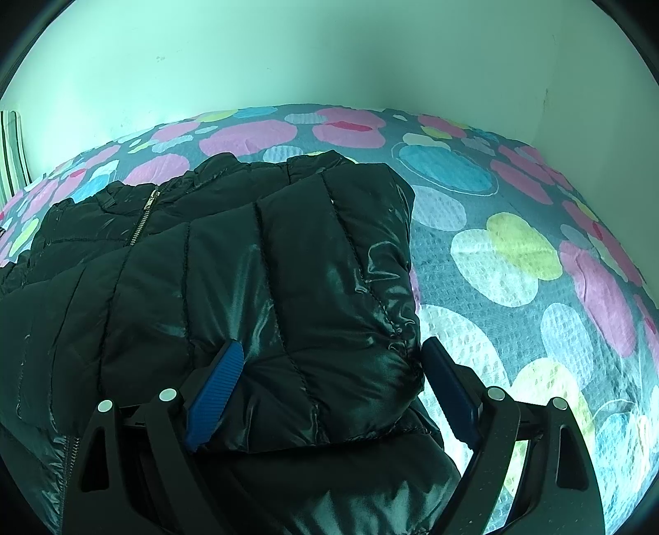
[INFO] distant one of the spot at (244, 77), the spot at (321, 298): the spot at (244, 77)
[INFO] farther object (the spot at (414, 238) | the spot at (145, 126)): the spot at (145, 126)
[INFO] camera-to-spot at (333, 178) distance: 15.4 cm
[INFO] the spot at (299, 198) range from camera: 15.0 cm
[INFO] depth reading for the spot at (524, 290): 16.4 cm
